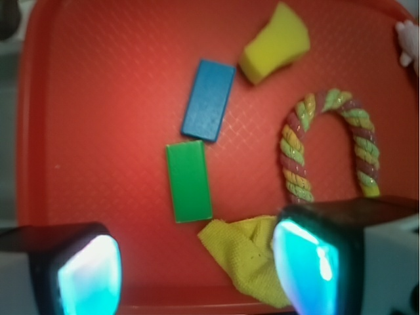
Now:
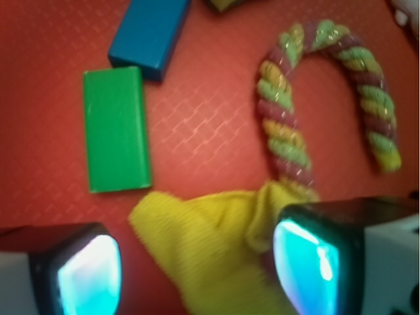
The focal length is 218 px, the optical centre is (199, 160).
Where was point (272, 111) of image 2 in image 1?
[290, 165]
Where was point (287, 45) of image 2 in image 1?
[302, 117]
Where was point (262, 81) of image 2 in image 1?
[283, 140]
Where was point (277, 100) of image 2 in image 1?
[294, 157]
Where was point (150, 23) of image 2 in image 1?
[207, 105]
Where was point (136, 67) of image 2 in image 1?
[200, 140]
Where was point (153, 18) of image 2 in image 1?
[208, 101]
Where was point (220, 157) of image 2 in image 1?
[253, 192]
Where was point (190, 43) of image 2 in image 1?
[232, 110]
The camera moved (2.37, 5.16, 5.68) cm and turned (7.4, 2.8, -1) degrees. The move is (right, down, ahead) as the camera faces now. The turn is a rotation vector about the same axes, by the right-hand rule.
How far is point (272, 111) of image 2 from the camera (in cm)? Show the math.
Match in image 1: (290, 165)
Lens distortion: small
Corrected for the turn = (290, 165) rotated by (-7.4, -2.8, 1) degrees = (278, 195)
Parallax in y = 195 - 111 = 84 px
Pixels from centre = 195 - 160 = 35 px
Depth = (focal length · move down - pixels from centre · move ahead) / parallax = (218 · 5.16 - 35 · 5.68) / 84 = (1124.88 - 198.8) / 84 = 926.08 / 84 = 11.0 cm
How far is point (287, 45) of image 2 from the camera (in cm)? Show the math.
Match in image 1: (302, 117)
Lens distortion: too large to triangulate
Estimated depth ≈ 11.5 cm
